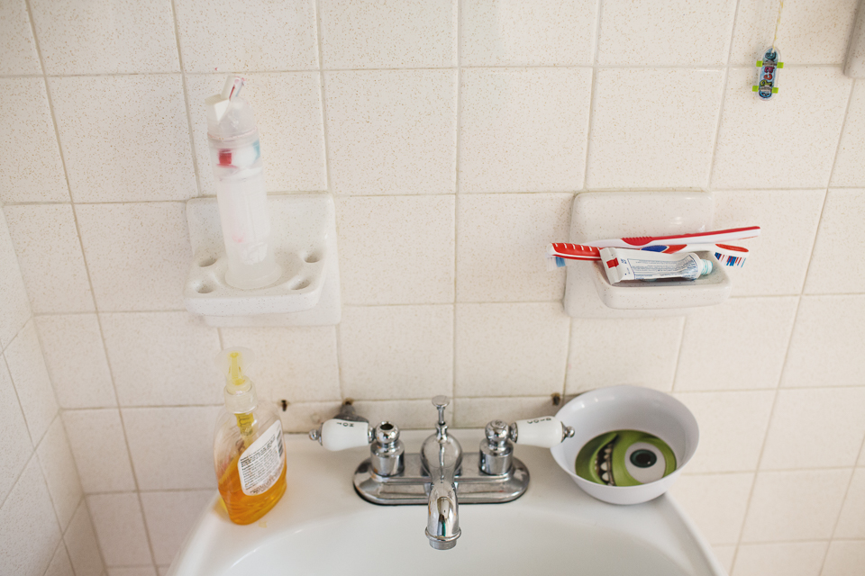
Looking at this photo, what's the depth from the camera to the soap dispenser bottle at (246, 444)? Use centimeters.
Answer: Somewhere near 78.9 centimeters.
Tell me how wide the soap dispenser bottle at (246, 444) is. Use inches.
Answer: I'd estimate 2.4 inches.
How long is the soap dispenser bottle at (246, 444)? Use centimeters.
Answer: Estimated 15.5 centimeters.
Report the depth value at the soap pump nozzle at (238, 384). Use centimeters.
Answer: It's 77.1 centimeters away.
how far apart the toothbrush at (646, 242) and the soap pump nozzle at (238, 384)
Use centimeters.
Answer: Roughly 38.1 centimeters.
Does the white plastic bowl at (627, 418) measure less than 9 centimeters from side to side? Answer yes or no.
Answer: no
